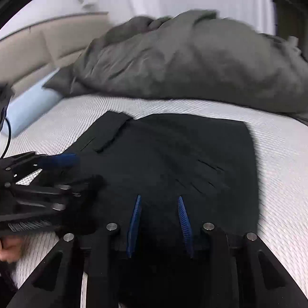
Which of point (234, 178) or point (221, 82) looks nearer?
point (234, 178)

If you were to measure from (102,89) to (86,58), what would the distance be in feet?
0.740

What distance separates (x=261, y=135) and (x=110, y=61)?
0.557 meters

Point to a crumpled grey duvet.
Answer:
(199, 59)

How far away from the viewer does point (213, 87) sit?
0.342 meters

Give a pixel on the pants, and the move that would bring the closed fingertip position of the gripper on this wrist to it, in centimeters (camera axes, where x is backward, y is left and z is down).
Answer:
[176, 147], offset (-7.1, -2.6, -5.4)

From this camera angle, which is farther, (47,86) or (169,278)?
(47,86)

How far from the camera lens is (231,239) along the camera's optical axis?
0.066 metres

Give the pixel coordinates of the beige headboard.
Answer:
(34, 47)

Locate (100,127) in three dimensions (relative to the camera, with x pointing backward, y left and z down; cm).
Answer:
(-25.8, 9.9, -4.9)

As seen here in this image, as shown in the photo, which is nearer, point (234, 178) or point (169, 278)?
point (169, 278)

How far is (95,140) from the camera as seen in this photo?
0.236 metres

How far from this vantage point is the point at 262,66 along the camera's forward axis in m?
0.241

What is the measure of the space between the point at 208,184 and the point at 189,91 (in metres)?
0.314

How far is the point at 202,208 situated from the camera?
0.454 feet

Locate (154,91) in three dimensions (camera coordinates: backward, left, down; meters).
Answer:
(-0.424, 0.000, -0.195)

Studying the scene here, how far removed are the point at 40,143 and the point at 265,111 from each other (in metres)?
0.653

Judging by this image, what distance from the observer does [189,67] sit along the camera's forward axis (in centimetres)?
33.7

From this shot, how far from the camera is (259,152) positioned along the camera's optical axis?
0.677 ft

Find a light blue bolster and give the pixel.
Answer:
(32, 106)

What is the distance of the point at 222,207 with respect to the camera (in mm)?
136
